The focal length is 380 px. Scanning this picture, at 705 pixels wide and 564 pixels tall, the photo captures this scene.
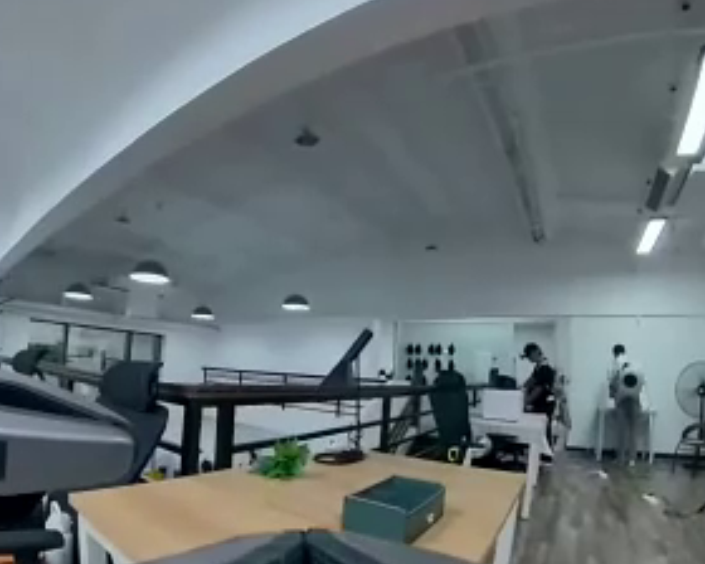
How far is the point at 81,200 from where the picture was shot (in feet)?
7.68

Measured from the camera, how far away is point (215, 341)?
5.82m

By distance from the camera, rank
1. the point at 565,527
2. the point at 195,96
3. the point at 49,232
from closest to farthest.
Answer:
the point at 195,96
the point at 565,527
the point at 49,232

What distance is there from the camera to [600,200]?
4777mm

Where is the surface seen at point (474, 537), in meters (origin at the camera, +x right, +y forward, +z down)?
(0.285, 0.717, 0.547)

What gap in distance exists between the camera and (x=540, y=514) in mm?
2785

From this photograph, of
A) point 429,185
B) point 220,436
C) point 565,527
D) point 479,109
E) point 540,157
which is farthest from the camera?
point 429,185

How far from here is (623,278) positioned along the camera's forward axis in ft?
17.91

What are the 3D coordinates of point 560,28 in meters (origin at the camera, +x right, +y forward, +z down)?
(1.512, 2.457, -1.845)

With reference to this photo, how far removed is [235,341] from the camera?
5812 millimetres

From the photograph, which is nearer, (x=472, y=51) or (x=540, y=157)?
(x=472, y=51)

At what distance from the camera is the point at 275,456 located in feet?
3.58

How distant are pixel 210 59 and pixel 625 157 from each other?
424.5 centimetres

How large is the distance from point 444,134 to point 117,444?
4.26m

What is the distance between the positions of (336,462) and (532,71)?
3.29 metres

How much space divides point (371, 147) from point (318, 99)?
0.91m

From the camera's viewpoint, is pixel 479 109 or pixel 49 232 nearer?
pixel 49 232

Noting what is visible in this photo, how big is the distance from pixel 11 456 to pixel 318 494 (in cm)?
100.0

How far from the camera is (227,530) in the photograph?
0.66 metres

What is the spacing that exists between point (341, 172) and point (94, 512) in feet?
14.86

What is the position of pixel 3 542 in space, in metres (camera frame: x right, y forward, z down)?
(-0.774, 0.516, 0.561)

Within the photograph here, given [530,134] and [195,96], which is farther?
[530,134]

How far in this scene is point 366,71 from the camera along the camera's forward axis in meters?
3.15
